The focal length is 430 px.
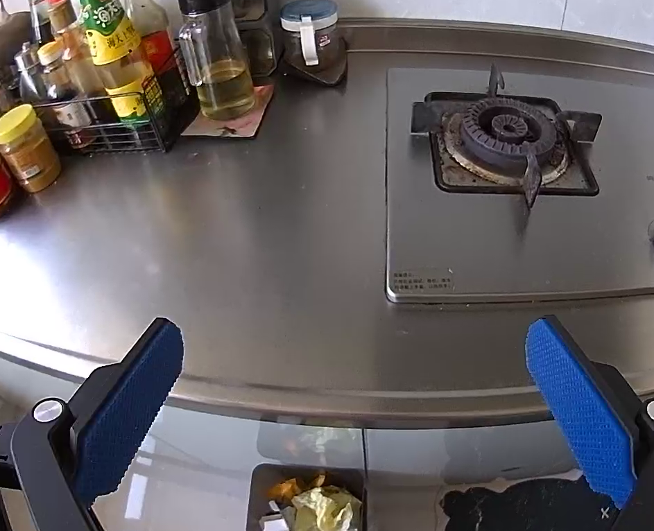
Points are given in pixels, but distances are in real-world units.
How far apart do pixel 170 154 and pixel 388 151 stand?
27.9 centimetres

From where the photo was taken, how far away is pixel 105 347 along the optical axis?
13.96 inches

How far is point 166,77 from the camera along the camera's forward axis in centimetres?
50.0

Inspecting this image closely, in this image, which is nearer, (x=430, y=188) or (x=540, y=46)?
(x=430, y=188)

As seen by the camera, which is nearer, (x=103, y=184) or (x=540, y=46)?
(x=103, y=184)

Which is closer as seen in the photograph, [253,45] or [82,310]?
[82,310]

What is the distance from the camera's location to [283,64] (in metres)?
0.579

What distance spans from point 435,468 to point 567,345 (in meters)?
0.701

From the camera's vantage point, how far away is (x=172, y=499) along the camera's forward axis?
3.194ft

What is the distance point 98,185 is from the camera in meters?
0.494

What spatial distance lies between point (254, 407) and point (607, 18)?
0.795 metres

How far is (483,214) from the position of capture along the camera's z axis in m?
0.399

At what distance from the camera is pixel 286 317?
0.363 metres

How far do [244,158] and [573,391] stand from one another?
46.7 cm

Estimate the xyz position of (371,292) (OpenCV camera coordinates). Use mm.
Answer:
(38, 24, 371)

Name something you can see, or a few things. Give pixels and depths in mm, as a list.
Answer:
- steel counter [241,234]: 424 mm
- dark square trash bin [255,525]: 638 mm
- two-burner gas hob [581,179]: 417 mm
- black cat mat [519,525]: 852 mm

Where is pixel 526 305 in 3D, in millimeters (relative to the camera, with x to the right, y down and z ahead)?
(173, 39, 345)

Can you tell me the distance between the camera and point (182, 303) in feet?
1.244
